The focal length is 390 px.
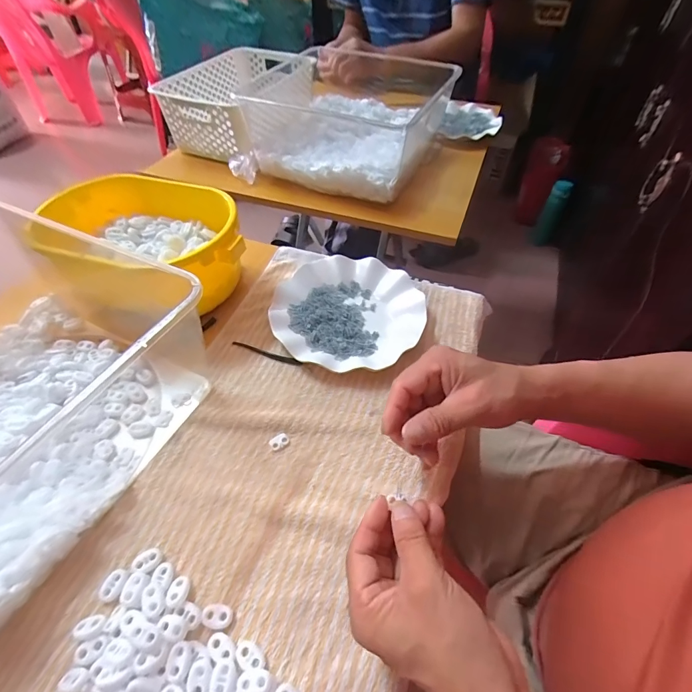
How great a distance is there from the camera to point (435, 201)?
2.243 feet

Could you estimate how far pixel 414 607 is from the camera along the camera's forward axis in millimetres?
227

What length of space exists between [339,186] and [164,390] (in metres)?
0.434

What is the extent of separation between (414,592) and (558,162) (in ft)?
5.430

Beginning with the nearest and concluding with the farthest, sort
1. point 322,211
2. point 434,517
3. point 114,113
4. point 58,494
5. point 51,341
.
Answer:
point 434,517 < point 58,494 < point 51,341 < point 322,211 < point 114,113

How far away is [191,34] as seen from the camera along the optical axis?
116.7cm

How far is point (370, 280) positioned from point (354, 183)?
0.716ft

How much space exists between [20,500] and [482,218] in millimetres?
1704

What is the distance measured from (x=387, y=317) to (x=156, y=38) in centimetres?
137.3

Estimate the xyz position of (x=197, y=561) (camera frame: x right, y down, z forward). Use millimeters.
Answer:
(-120, 174, 314)

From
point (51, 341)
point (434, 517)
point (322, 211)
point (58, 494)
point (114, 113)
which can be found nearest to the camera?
point (434, 517)

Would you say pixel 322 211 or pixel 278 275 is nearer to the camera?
pixel 278 275

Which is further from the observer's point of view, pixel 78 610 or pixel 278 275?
pixel 278 275

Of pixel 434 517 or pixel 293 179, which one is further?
pixel 293 179

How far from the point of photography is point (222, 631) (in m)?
0.282

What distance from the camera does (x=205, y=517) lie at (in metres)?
0.336

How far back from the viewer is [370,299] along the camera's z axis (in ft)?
1.615

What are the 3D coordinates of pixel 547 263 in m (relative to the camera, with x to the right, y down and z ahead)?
(0.721, -0.297, 1.391)

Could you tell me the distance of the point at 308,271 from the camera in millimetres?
509

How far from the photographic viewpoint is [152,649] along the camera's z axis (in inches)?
10.48

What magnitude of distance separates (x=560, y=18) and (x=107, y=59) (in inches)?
85.61

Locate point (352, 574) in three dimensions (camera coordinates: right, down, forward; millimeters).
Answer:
(4, 154, 261)

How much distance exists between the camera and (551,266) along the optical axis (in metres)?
1.390
